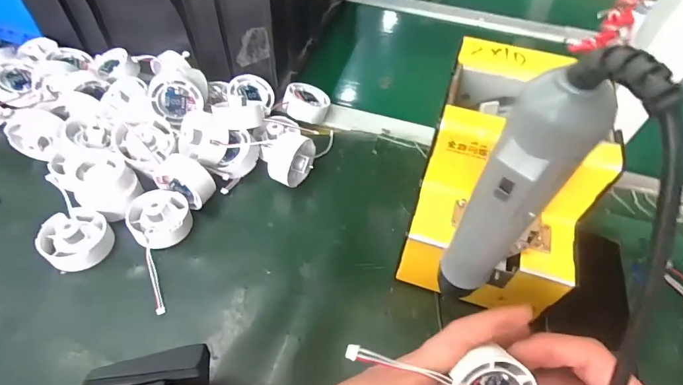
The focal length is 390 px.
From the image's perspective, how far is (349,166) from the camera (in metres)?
0.445

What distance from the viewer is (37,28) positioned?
1.741ft

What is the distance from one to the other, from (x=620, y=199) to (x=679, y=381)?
0.176 metres

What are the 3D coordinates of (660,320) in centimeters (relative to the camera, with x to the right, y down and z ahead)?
(29.2, 11.7, 35.2)

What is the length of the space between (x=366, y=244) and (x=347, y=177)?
8.9 cm

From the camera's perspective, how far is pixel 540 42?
0.669 meters

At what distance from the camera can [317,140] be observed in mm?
457

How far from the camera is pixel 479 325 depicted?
0.748 ft

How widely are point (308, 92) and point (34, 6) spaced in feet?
1.198

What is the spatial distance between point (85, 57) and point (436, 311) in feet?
1.759

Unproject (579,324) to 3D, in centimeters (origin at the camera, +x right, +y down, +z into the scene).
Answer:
(21.7, 12.1, 35.2)

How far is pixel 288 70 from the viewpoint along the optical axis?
20.48 inches

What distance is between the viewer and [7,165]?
47.7cm

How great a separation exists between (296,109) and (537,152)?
14.13 inches

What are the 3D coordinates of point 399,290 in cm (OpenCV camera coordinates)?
(5.3, 8.9, 35.1)

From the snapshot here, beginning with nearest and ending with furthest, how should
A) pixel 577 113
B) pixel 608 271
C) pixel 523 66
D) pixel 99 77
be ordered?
1. pixel 577 113
2. pixel 523 66
3. pixel 608 271
4. pixel 99 77

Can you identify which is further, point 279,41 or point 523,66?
point 279,41

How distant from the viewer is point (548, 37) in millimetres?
664

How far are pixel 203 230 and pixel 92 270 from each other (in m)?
0.105

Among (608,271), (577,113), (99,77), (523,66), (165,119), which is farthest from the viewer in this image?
(99,77)

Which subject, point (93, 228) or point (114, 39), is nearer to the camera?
point (93, 228)

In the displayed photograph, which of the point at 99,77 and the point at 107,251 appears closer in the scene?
the point at 107,251

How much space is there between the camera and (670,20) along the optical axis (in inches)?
11.78
